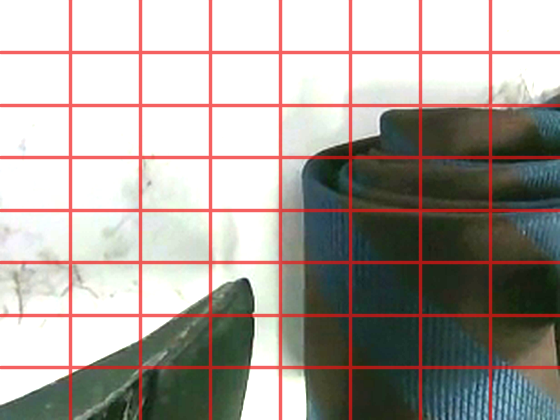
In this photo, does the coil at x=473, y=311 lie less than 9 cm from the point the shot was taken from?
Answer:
No.
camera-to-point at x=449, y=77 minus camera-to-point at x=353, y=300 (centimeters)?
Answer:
Close to 4.1 cm.
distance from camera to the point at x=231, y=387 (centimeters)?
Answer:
Around 13.3 cm.
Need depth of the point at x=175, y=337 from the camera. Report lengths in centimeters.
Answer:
11.1 cm from the camera.
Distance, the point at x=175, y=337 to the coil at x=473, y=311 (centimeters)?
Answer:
Roughly 5.9 cm in a straight line.
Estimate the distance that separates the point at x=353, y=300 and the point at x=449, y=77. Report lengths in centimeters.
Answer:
Straight line: 7.4 cm.
